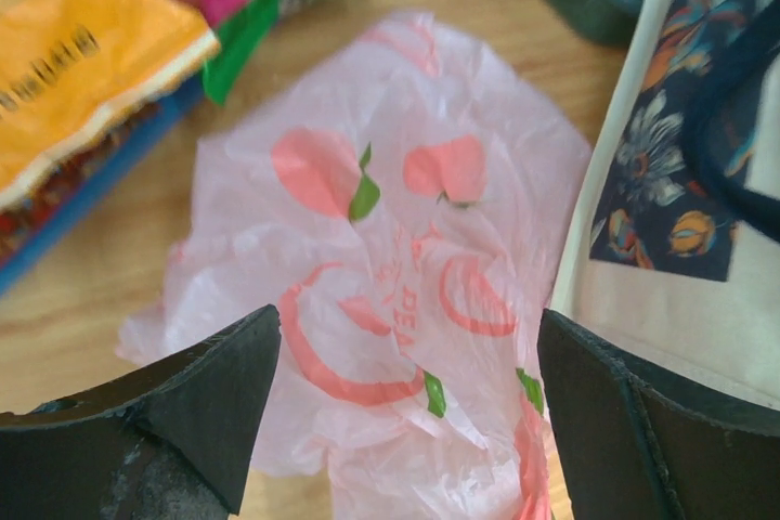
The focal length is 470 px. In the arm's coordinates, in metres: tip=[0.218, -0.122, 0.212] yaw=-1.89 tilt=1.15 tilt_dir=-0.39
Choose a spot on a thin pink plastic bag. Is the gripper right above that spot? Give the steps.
Thin pink plastic bag: pixel (385, 194)
Spot straight below the gripper: (386, 337)
Gap right in the image ≈ 0.001 m
Gap up in the image ≈ 0.083 m
Image right, in the arm's axes = (cos(yaw), sin(yaw)) = (cos(-1.89), sin(-1.89)) = (-0.314, -0.949)
Image up, in the arm's axes = (-sin(yaw), cos(yaw)) = (0.949, -0.314)
Move = gap right × image right + gap up × image up = 0.001 × (-0.314, -0.949) + 0.083 × (0.949, -0.314) = (0.078, -0.027) m
New position = tip + move = (0.218, -0.122) + (0.078, -0.027) = (0.296, -0.149) m
Length of the move = √(0.078² + (-0.027)²) = 0.083 m
Lined up (within 0.02 m)? 0.083 ≥ 0.02, so no
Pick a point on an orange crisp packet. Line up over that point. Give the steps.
Orange crisp packet: pixel (56, 64)
Spot straight below the gripper: (386, 337)
Gap right in the image ≈ -0.133 m
Gap up in the image ≈ 0.096 m
Image right, in the arm's axes = (cos(yaw), sin(yaw)) = (cos(-1.89), sin(-1.89)) = (-0.314, -0.949)
Image up, in the arm's axes = (-sin(yaw), cos(yaw)) = (0.949, -0.314)
Move = gap right × image right + gap up × image up = -0.133 × (-0.314, -0.949) + 0.096 × (0.949, -0.314) = (0.133, 0.096) m
New position = tip + move = (0.218, -0.122) + (0.133, 0.096) = (0.351, -0.026) m
Length of the move = √(0.133² + 0.096²) = 0.164 m
Lined up to begin with (within 0.02 m)? 0.164 ≥ 0.02, so no
